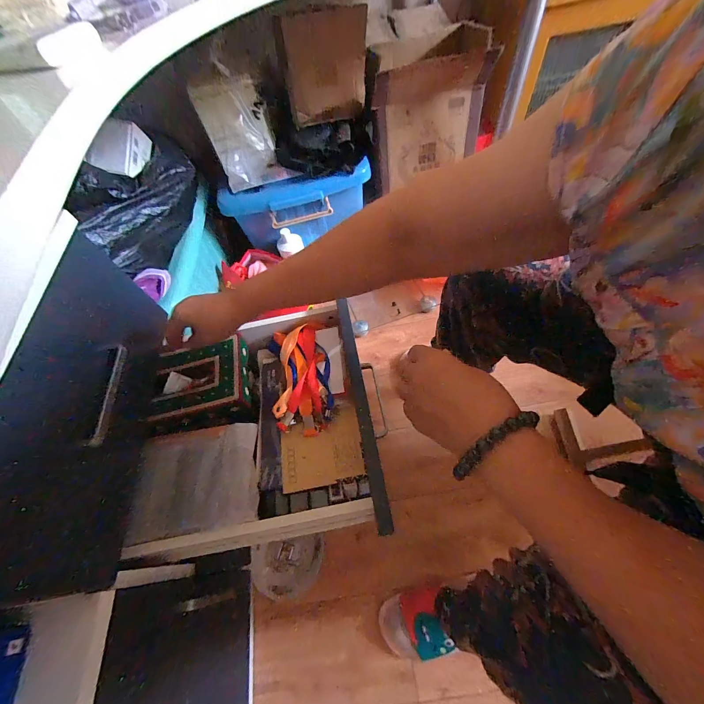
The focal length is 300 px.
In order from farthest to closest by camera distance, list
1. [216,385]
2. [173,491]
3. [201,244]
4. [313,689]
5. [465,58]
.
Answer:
[201,244] > [465,58] > [313,689] > [216,385] > [173,491]

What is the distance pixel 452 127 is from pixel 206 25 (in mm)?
672

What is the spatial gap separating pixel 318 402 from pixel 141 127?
72.8 centimetres

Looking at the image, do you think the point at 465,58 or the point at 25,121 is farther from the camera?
the point at 465,58

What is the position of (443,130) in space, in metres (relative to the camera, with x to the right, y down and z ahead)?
(0.251, -0.606, 0.834)

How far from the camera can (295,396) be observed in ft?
1.470

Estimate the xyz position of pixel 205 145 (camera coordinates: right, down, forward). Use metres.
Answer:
(-0.360, -0.505, 0.745)

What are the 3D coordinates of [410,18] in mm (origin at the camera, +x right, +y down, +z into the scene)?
(184, -1057, 962)

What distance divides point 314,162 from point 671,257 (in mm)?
821

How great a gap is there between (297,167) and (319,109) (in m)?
0.139

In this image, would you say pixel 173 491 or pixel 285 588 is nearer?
pixel 173 491

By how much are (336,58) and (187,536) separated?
0.929 meters

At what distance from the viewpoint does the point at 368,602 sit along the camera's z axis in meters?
0.621

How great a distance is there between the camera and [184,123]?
0.698 m

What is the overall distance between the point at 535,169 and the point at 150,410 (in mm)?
557

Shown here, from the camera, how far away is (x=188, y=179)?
753mm

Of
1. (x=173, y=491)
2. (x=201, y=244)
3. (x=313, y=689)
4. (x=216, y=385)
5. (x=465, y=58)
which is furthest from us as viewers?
(x=201, y=244)

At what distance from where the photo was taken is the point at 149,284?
0.621 meters

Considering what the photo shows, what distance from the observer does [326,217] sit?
87.8 cm

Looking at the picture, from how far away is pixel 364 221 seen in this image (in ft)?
1.079

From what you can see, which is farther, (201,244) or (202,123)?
(201,244)

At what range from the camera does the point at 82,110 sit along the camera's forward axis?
300 millimetres

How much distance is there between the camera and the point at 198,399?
18.77 inches
